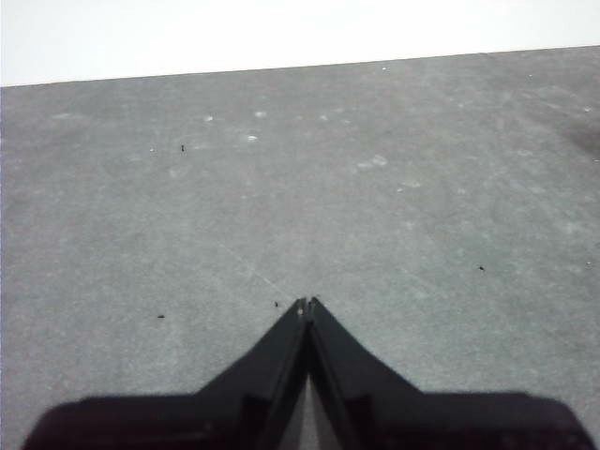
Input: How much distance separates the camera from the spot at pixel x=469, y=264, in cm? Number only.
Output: 30.1
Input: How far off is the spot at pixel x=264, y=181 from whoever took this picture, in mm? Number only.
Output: 401
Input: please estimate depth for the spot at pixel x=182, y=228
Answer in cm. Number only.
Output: 34.3
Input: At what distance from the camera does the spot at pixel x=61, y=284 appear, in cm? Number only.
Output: 29.3
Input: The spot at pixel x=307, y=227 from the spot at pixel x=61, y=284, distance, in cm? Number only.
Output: 18.0
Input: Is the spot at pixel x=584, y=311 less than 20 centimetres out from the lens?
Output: no
